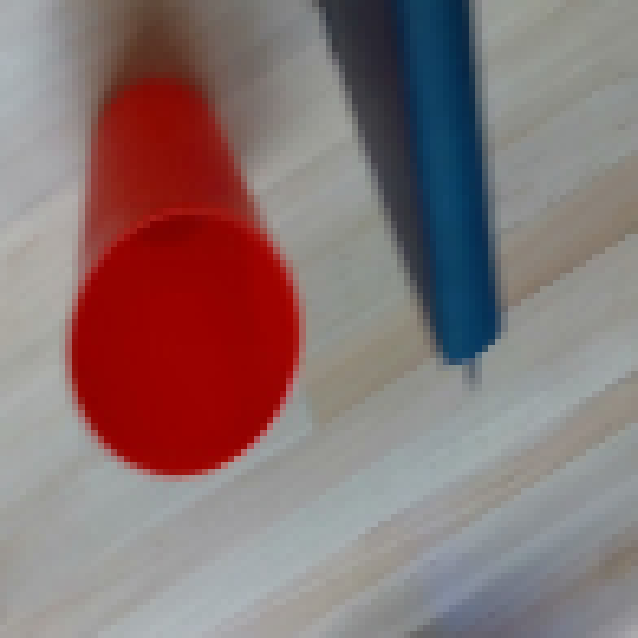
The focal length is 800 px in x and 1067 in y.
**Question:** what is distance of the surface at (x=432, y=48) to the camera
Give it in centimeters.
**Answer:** 16.9 cm.

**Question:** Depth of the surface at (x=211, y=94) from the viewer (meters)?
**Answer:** 0.317 m.

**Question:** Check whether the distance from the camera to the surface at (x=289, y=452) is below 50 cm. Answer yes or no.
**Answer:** Yes.

